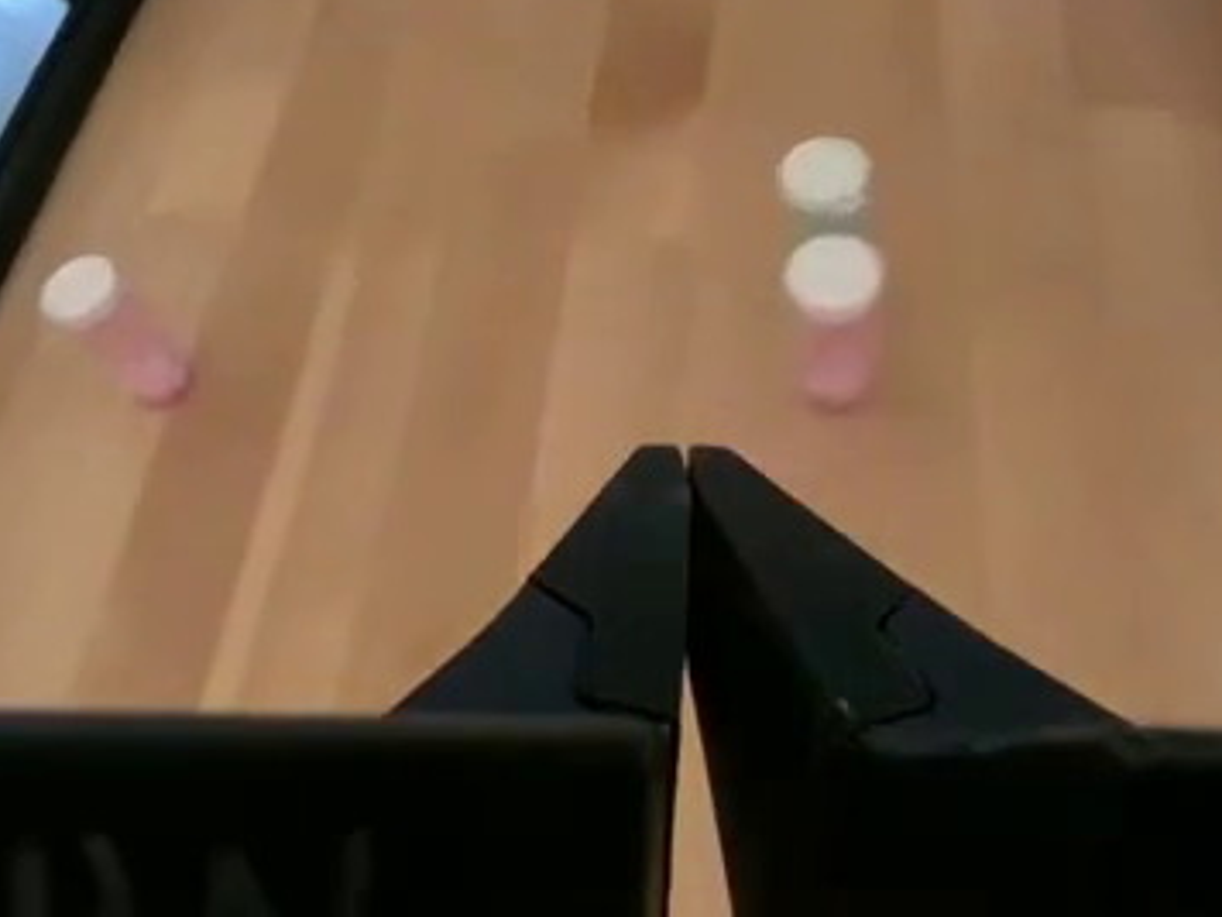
> The pink bottle at x=87, y=303 would end up on which side, left or right, if the picture were turned through 180°?
Right.
> Which direction should a lid resting on the pink bottle at x=87, y=303 be shifted in the image to cover the white cap at x=835, y=269 instead, left or right?
Right.
